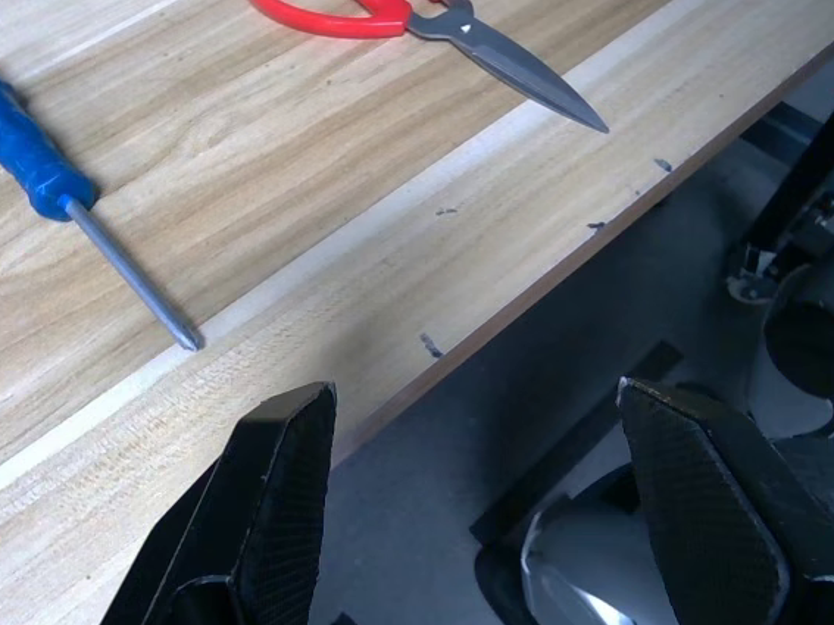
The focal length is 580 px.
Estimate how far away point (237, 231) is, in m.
0.181
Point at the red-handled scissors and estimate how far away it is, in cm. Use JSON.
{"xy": [505, 59], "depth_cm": 20.7}
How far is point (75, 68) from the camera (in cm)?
21.4
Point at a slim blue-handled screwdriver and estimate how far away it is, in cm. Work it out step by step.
Pixel: (63, 196)
Edges: (52, 218), (92, 183)
Apparent size = sqrt((92 - 52)**2 + (218 - 183)**2) = 53 px
Real size ~ 1.6 cm
Distance = focal length * real size / apparent size = 580 * 1.6 / 53 = 17.5 cm
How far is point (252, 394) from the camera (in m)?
0.157
